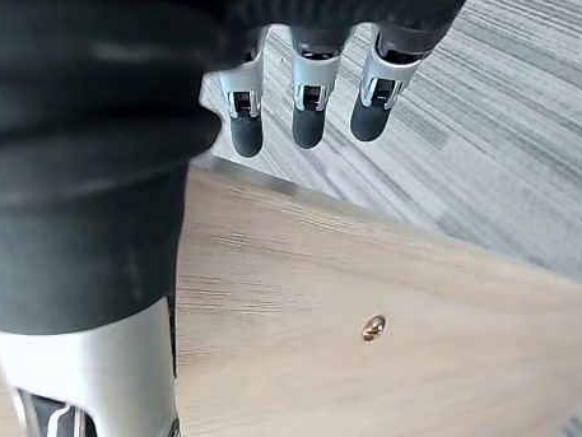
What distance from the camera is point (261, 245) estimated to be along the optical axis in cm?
13.8

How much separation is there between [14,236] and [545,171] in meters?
0.779

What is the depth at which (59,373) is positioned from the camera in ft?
0.226

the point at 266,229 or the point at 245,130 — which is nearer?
the point at 266,229

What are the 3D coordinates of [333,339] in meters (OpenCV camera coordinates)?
(0.017, 0.052, 0.173)

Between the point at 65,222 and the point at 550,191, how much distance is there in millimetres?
765

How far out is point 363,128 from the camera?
0.190 metres

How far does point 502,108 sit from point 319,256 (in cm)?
72.5

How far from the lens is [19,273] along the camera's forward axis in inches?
2.41

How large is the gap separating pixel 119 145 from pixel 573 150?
776 mm

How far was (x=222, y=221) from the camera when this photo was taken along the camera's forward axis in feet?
0.347

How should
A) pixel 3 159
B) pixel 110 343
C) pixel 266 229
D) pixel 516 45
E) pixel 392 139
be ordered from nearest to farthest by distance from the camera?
pixel 3 159
pixel 110 343
pixel 266 229
pixel 516 45
pixel 392 139

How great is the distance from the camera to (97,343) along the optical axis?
0.070 meters

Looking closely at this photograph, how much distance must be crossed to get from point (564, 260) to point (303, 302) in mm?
640

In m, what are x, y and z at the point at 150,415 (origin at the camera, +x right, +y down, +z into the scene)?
(-0.031, 0.043, 0.083)

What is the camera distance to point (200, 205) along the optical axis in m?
0.089

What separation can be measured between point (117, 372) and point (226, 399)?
0.090 meters

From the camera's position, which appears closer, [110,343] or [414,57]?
[110,343]

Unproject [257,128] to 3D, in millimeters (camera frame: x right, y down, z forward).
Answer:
(-16, -42, 186)

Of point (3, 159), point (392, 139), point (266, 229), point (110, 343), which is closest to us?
point (3, 159)

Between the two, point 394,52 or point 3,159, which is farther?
point 394,52

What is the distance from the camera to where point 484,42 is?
31.56 inches

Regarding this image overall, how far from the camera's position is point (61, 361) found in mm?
69
